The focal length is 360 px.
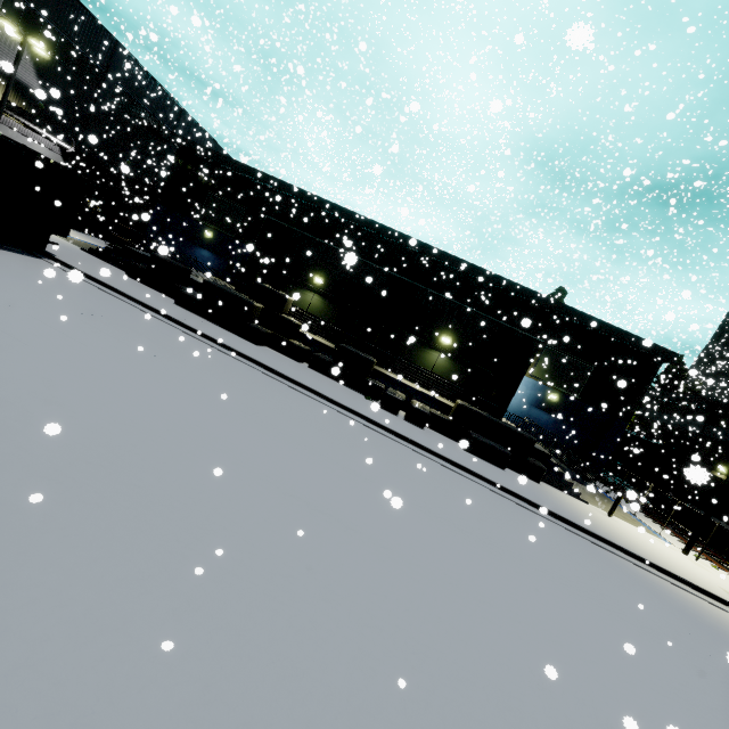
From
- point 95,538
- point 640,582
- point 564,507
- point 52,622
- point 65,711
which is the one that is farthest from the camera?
point 564,507

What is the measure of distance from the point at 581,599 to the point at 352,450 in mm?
6426

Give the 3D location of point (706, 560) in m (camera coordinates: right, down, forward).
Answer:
(17.04, 9.78, 18.14)

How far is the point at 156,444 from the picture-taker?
6.41 metres

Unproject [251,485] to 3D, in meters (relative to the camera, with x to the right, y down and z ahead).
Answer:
(-2.03, 2.17, 6.52)

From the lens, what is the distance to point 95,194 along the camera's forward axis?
1286 inches

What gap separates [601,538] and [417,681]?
40.2ft

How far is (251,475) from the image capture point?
22.5 feet

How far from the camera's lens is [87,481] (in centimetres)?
487

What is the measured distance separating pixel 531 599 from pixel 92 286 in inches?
735

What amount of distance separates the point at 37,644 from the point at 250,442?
5.24 metres

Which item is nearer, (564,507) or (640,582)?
(640,582)

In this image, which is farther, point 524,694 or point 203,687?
point 524,694

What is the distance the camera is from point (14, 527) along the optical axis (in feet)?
12.5

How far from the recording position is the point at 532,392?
2741cm

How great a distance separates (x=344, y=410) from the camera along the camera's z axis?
566 inches

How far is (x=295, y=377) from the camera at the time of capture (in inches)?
591

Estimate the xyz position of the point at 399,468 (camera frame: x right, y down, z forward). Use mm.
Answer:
(1051, 3152, 11023)

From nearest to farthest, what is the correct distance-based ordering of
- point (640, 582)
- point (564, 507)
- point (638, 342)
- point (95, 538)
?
1. point (95, 538)
2. point (640, 582)
3. point (564, 507)
4. point (638, 342)

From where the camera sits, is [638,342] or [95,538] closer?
[95,538]

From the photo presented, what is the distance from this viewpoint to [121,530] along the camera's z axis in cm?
436

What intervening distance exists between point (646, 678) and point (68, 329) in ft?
48.1

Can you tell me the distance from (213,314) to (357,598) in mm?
16131
